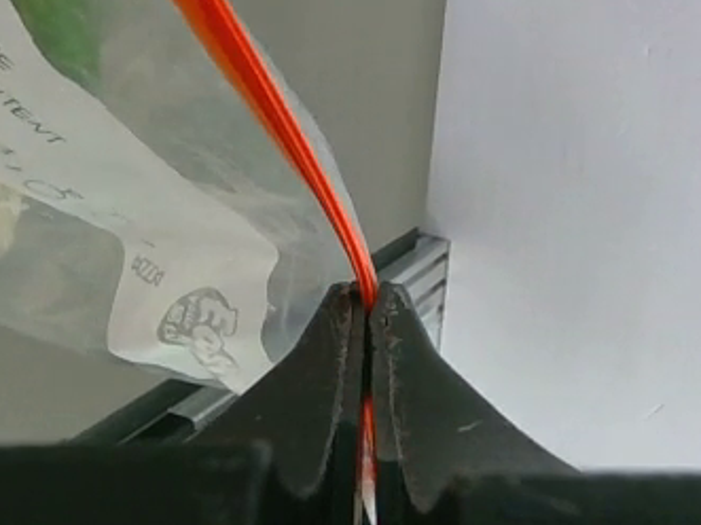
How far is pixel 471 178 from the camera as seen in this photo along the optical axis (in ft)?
2.645

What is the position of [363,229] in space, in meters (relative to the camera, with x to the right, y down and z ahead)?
(0.010, -0.028, 0.685)

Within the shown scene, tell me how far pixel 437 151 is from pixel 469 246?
0.101 meters

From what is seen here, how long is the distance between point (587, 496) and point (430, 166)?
74.8 centimetres

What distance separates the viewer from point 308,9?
1.736ft

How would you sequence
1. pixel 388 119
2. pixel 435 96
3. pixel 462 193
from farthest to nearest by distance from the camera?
pixel 462 193
pixel 435 96
pixel 388 119

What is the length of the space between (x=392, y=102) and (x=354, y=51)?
0.284 feet

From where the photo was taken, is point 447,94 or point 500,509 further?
point 447,94

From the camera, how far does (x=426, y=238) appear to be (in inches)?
33.24

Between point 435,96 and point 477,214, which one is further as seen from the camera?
point 477,214

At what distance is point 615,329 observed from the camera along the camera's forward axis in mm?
782

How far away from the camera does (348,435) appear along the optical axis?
0.083 metres

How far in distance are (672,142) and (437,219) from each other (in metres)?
0.242

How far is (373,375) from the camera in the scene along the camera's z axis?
4.00 inches

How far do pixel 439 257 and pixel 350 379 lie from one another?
2.438 ft

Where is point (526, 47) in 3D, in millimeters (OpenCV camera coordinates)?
(160, -196, 737)

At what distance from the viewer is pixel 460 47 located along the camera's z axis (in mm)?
768

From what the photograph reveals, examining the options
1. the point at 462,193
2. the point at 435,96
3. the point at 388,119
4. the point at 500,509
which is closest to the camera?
the point at 500,509

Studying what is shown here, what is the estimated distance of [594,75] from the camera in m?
0.714

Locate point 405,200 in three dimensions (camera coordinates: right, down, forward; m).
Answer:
(0.049, -0.057, 0.742)

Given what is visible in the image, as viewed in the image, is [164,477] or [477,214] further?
[477,214]

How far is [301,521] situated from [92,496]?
0.016 metres

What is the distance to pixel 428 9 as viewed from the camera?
681 millimetres
